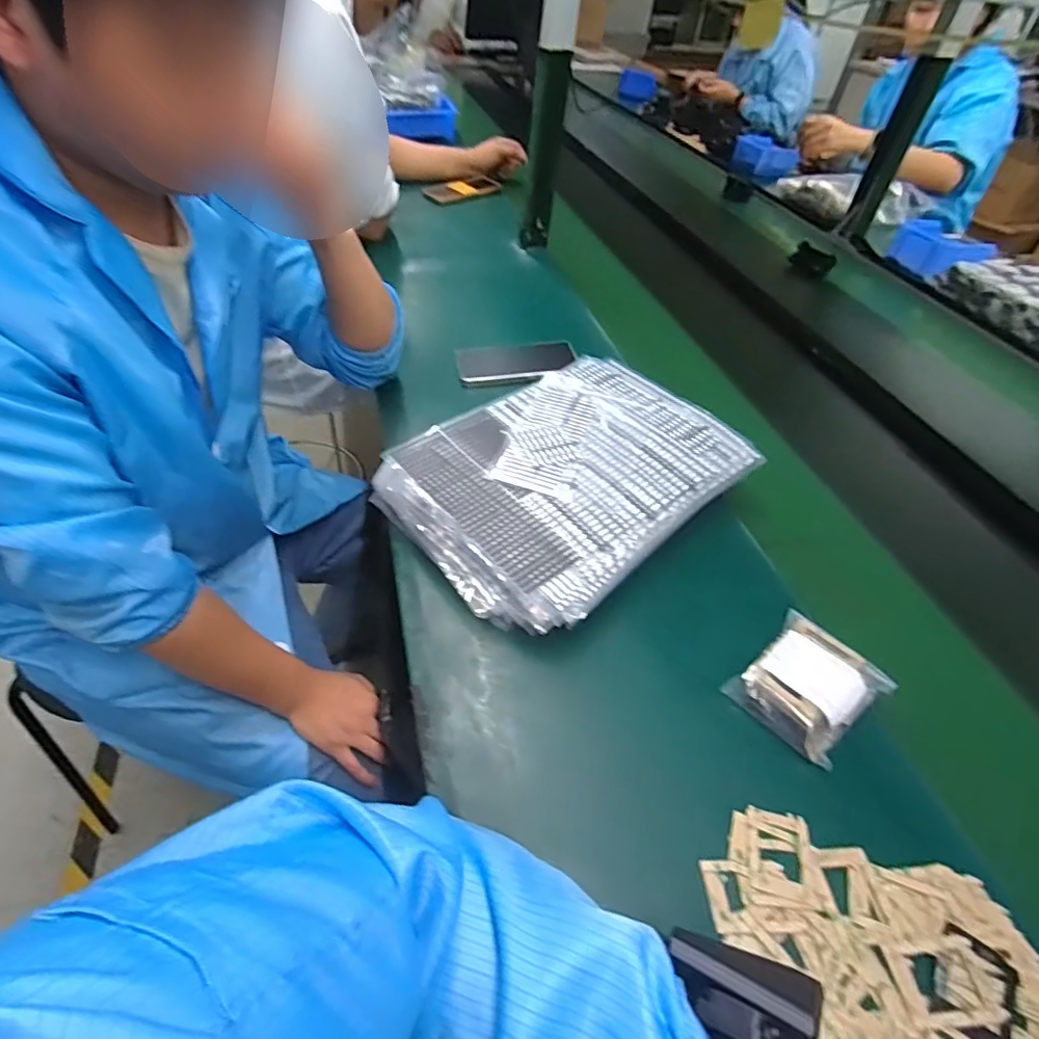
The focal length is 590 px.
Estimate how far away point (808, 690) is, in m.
0.45
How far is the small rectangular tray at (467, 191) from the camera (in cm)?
126.5
